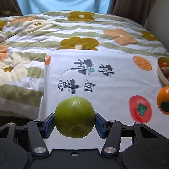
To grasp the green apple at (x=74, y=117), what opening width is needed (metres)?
0.046 metres or so.
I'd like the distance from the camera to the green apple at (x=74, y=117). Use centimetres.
11.9 centimetres from the camera.
